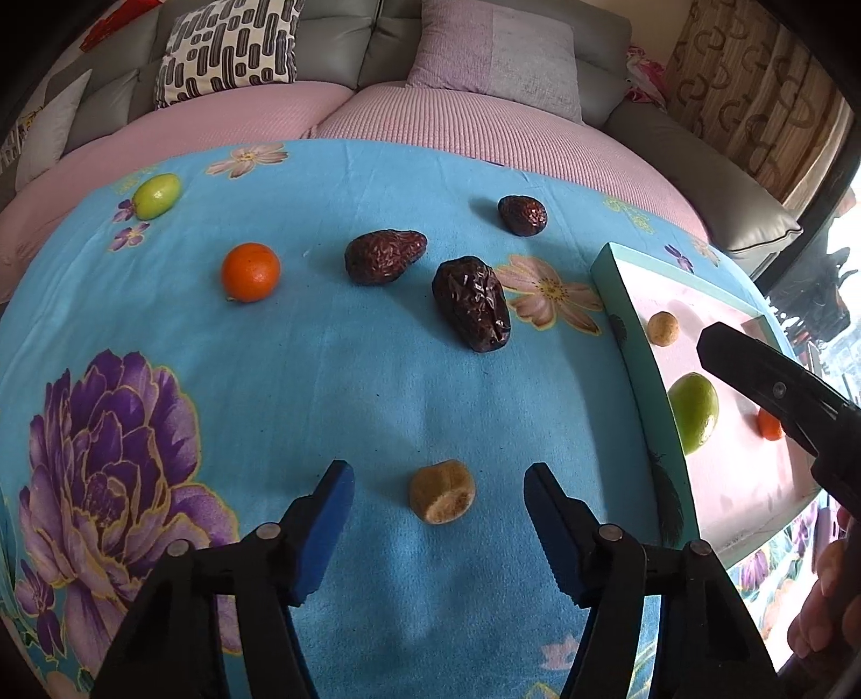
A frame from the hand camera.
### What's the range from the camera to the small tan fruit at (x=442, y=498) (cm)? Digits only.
11.4

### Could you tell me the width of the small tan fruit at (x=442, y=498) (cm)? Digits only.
2.6

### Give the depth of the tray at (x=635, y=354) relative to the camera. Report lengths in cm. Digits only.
17.3

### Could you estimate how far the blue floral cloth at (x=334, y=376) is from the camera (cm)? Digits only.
14.8

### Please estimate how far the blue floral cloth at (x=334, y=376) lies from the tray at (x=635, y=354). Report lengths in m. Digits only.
0.170

